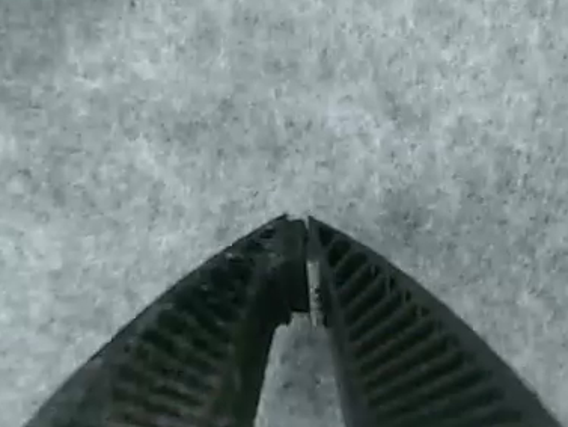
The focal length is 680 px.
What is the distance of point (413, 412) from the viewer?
0.292 ft

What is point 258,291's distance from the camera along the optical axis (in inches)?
4.42

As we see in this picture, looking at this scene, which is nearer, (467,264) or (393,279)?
(393,279)

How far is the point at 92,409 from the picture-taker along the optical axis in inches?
3.60

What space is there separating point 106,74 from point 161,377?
0.206 feet

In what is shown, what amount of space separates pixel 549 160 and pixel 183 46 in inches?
3.08

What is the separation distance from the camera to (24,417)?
0.135m

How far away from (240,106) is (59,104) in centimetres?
3.4

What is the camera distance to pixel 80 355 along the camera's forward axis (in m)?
0.135

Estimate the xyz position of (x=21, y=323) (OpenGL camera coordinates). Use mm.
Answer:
(-49, -20, -134)

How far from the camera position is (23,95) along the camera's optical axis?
131 millimetres

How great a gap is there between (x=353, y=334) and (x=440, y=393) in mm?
17

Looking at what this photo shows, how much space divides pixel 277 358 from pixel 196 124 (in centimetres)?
4.9

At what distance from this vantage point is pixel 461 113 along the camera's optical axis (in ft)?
0.451

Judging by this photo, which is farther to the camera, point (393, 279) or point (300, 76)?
point (300, 76)

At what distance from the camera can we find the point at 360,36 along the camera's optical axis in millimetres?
135

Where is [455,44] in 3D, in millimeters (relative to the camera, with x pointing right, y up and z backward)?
(35, 34, -136)

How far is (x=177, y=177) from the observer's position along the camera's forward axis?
0.134 m

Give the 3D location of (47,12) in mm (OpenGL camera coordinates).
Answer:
(-45, 38, -130)

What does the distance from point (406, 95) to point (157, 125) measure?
0.163ft
